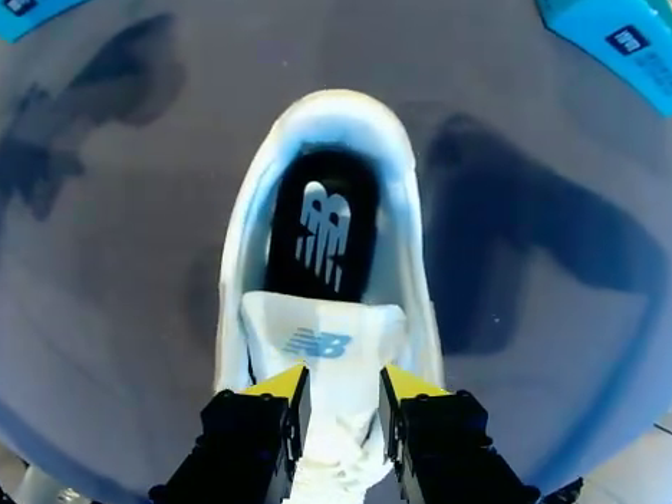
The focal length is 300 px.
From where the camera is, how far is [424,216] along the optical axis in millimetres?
218

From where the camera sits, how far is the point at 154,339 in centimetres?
20.2

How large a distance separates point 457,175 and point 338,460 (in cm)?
21.3

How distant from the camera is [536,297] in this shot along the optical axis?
0.233m

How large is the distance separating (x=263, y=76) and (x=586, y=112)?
1.147 feet

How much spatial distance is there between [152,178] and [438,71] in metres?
0.247

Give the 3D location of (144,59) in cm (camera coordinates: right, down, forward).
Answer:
(-17.2, -17.1, 18.7)

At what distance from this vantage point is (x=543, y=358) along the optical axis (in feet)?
0.782

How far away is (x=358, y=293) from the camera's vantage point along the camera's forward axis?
0.555 feet

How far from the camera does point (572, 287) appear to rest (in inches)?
9.38

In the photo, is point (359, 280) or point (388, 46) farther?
point (388, 46)

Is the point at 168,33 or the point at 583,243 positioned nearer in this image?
the point at 168,33

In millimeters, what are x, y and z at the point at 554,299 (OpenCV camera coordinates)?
(213, 46, 236)

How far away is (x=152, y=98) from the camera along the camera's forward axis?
0.629ft

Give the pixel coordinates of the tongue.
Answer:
(323, 348)

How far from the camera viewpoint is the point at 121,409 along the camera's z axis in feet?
0.654

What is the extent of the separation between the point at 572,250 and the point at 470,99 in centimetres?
17.9

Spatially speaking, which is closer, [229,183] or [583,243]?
[229,183]
